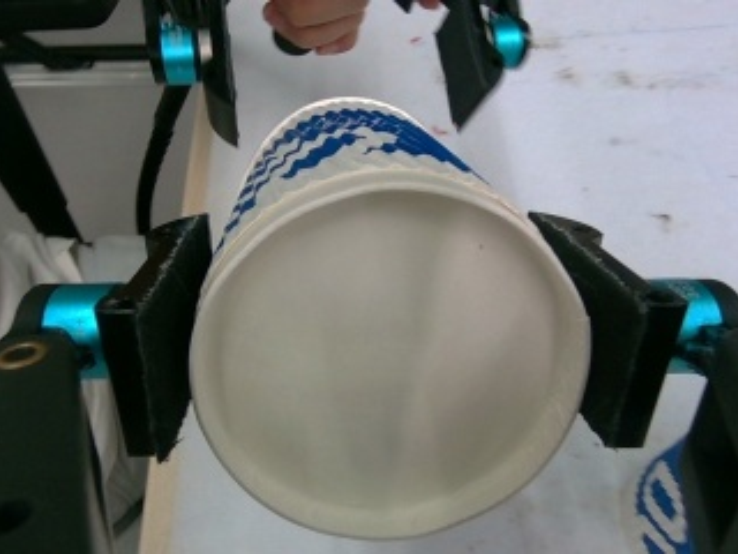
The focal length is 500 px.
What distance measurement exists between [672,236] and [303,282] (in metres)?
0.27

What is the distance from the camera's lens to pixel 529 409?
0.287 ft

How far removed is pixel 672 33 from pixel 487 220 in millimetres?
410

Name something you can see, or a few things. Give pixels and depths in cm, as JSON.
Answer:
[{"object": "blue paper cup", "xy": [381, 370], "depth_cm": 8.1}, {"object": "pale table", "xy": [690, 128], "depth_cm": 33.1}]

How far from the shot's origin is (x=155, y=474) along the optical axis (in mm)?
208

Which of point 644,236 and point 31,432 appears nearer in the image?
point 31,432

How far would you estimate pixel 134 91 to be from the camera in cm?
126.6

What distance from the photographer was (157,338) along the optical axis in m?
0.08

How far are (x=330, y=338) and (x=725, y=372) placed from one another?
0.05 m

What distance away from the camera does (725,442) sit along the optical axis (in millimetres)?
70

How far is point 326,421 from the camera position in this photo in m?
0.08

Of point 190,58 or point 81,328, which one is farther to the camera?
point 190,58

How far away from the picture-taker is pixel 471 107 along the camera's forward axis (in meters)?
0.17

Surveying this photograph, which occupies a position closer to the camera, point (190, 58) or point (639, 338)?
point (639, 338)

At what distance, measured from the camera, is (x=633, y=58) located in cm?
36.8

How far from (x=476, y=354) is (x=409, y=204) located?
2.7 cm

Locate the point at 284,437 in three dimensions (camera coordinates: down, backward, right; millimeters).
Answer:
(27, -85, -14)

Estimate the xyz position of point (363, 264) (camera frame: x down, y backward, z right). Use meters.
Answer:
(-0.002, -0.075, -0.001)
